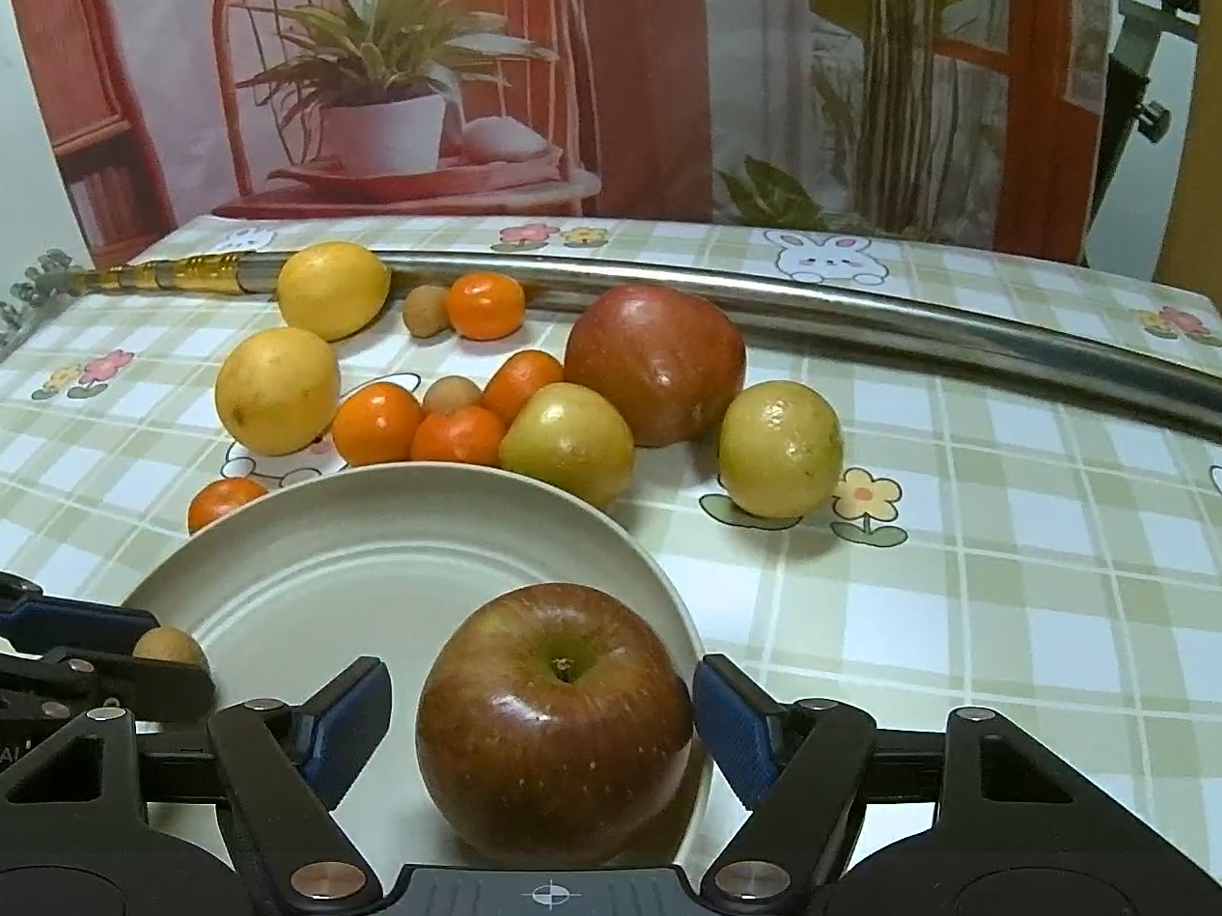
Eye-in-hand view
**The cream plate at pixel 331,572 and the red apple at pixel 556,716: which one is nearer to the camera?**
the red apple

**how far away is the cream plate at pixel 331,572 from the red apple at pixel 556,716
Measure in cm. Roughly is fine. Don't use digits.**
fifteen centimetres

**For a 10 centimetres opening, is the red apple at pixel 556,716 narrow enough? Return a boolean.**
true

